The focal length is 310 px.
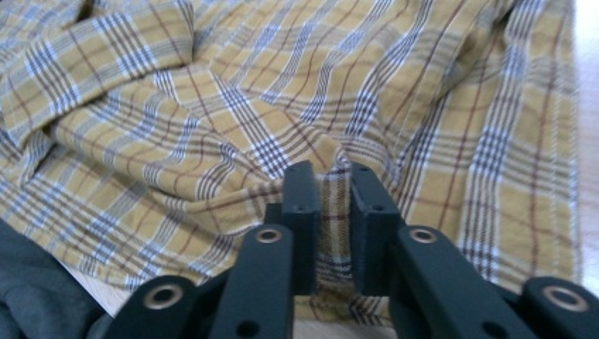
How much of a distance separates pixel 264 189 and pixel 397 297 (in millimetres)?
65

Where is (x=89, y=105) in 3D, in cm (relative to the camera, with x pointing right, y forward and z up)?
(-13.9, 20.3, 4.3)

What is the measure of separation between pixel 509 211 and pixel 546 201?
1.3cm

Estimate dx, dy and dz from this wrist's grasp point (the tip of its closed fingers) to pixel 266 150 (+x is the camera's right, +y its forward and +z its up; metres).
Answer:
(-0.025, 0.040, 0.016)

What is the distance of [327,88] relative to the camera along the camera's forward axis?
166mm

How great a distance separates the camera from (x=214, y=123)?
0.575 feet

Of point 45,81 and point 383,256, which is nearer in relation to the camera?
point 383,256

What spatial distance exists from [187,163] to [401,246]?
12.8cm

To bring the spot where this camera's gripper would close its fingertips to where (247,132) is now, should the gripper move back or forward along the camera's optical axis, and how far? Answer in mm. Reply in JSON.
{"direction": "forward", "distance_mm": 52}

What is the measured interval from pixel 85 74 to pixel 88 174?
67mm

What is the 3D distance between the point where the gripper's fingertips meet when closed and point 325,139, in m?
0.030

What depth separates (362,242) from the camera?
78 millimetres

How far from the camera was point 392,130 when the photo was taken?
0.142 m

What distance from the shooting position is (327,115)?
0.519ft

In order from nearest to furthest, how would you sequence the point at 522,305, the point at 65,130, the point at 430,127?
1. the point at 522,305
2. the point at 430,127
3. the point at 65,130

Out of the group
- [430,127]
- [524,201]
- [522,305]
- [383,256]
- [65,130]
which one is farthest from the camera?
[65,130]

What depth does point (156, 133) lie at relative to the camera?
18.1 centimetres

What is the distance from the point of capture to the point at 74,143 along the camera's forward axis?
0.191m

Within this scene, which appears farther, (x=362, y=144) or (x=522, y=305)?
(x=362, y=144)

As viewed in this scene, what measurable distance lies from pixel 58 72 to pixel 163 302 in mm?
218

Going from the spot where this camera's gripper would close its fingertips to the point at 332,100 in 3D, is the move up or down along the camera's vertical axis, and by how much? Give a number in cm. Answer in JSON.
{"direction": "up", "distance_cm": 4.2}

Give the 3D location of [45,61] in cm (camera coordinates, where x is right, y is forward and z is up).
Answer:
(-16.8, 20.3, 7.2)

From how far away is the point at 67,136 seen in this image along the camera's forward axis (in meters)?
0.193

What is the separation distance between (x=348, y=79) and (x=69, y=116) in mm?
180

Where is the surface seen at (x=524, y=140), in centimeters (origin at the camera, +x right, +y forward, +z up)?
(9.2, 12.4, 1.2)

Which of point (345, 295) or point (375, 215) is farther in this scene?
point (345, 295)

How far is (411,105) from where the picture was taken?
0.468 feet
